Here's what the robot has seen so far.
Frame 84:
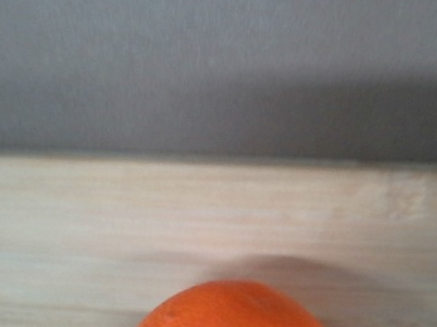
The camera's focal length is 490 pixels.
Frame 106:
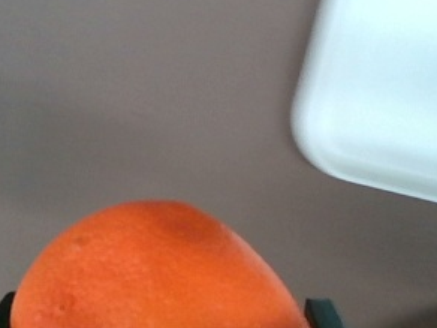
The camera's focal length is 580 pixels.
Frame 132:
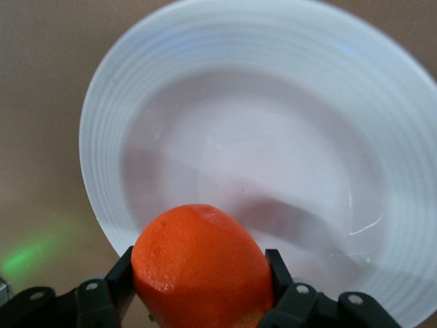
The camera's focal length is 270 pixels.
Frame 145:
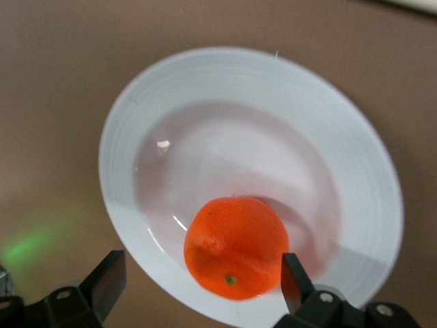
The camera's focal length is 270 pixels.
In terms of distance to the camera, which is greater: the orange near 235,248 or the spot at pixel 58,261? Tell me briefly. the spot at pixel 58,261
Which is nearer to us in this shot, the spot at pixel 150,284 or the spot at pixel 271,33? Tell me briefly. The spot at pixel 271,33 is nearer the lens.
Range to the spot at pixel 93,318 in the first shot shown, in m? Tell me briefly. 0.19 m.
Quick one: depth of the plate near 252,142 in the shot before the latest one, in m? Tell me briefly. About 0.15 m.
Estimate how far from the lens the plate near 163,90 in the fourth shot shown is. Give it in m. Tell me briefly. Estimated at 0.18 m.
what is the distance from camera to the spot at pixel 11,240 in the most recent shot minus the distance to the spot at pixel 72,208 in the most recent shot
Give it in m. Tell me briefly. The spot at pixel 11,240 in the most recent shot is farther by 0.09 m.
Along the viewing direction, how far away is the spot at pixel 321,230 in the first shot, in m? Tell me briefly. About 0.16 m from the camera.
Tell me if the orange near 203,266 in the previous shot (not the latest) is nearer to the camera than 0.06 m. No.
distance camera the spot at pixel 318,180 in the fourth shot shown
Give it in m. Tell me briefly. About 0.17 m from the camera.
